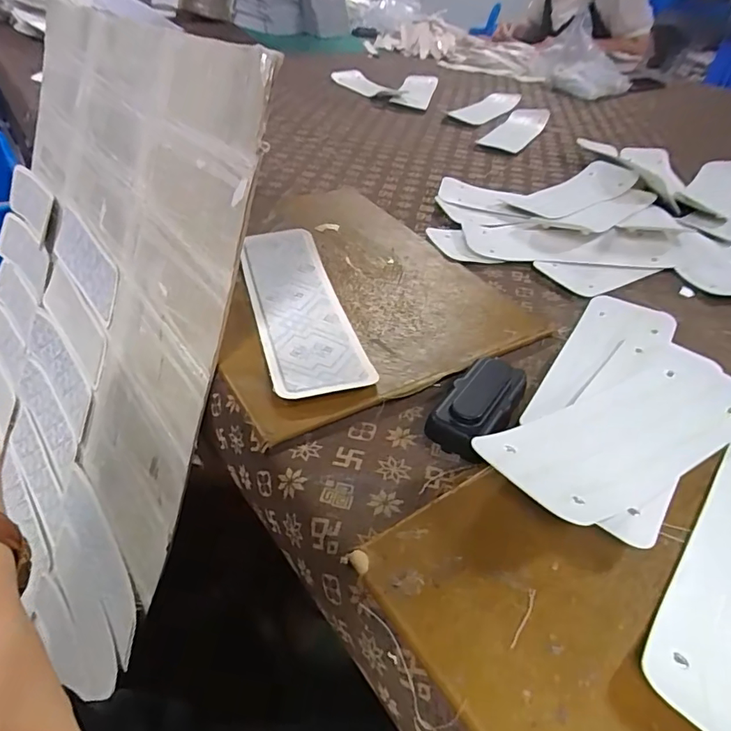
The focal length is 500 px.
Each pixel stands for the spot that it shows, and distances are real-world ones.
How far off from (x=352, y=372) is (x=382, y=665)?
0.692 ft

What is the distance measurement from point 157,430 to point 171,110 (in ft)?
1.035

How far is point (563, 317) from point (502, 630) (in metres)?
0.364

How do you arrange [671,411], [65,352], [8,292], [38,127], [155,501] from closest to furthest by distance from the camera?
1. [671,411]
2. [155,501]
3. [65,352]
4. [38,127]
5. [8,292]

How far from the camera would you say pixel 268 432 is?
36.9 centimetres

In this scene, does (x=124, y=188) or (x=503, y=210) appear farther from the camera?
(x=503, y=210)

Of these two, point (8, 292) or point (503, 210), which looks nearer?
point (503, 210)

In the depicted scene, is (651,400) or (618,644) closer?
(618,644)

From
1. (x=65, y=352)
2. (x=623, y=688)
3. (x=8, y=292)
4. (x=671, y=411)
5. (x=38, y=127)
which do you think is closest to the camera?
(x=623, y=688)

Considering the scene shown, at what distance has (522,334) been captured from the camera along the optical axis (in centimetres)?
49.6

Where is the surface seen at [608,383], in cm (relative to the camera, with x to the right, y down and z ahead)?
(21.1, 1.6, 43.2)

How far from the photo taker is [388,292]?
0.535 metres

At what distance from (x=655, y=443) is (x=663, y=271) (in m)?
0.355

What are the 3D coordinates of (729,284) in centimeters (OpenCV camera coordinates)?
(44.9, -9.9, 61.4)

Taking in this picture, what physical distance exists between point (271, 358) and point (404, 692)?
264 mm

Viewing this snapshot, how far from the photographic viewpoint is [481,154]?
3.132 feet

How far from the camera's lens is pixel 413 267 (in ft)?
1.919

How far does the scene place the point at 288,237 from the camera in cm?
56.8

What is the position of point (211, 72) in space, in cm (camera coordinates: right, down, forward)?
(-12.6, -24.1, 40.9)

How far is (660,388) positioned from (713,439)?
2.45 inches

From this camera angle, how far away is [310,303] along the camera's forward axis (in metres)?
0.501

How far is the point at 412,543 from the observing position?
306 mm

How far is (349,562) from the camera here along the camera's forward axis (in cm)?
29.9
